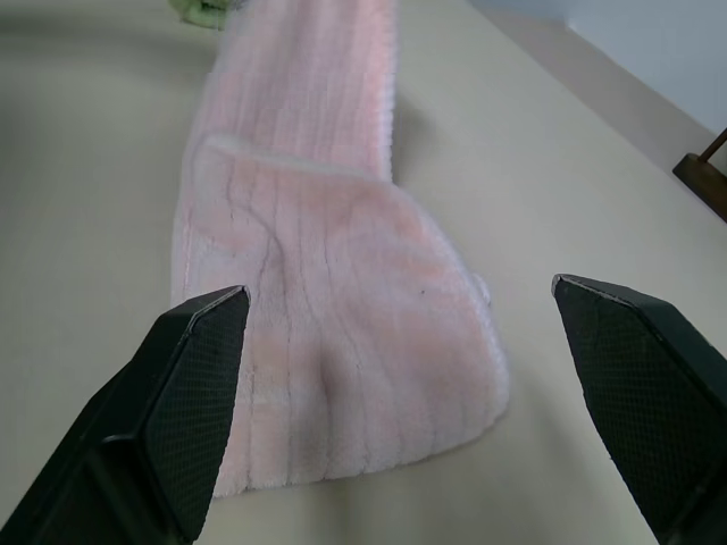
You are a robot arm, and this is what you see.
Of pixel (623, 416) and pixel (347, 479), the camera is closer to pixel (623, 416).
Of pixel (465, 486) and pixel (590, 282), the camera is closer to pixel (590, 282).
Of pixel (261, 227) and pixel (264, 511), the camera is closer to pixel (264, 511).
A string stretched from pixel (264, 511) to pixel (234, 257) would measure 10 cm.
